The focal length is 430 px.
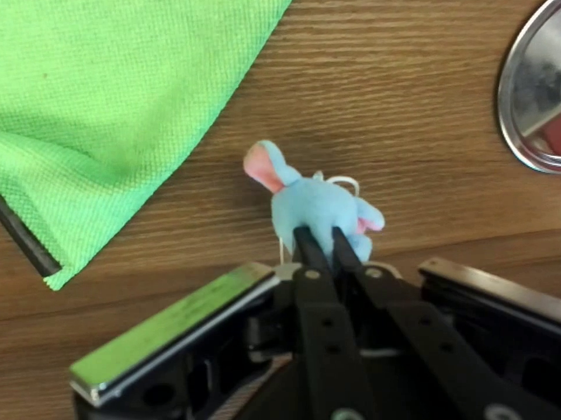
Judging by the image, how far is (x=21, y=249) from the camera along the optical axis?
196 mm

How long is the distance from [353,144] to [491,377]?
15.6 centimetres

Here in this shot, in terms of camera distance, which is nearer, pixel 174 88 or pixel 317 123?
pixel 174 88

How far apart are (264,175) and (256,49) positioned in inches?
2.26

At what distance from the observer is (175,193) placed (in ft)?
0.72

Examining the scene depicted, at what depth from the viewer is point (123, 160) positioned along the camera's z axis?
199 mm

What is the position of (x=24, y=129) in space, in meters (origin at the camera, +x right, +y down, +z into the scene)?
(-0.115, -0.037, 0.187)

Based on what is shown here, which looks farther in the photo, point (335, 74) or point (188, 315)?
point (335, 74)

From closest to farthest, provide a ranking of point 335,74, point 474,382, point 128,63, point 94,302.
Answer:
point 474,382 < point 128,63 < point 335,74 < point 94,302

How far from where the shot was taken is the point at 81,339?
242 mm

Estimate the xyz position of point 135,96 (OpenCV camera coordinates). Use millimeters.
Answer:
(-67, -52, 193)

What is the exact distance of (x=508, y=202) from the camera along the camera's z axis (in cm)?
25.6

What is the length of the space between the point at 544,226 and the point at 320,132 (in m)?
0.15

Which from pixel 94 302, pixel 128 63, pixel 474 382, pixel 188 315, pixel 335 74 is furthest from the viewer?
pixel 94 302

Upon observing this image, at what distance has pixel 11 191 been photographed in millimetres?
183

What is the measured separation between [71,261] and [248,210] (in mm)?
93

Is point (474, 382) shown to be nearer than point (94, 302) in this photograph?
Yes

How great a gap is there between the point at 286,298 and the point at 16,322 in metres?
0.19

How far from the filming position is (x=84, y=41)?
0.18 m

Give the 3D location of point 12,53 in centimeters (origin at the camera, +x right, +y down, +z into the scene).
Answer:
(-11.4, -6.7, 17.7)

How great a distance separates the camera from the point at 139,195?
0.634ft

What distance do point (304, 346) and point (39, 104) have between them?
0.16 meters

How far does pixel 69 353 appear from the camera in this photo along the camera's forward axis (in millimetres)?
245
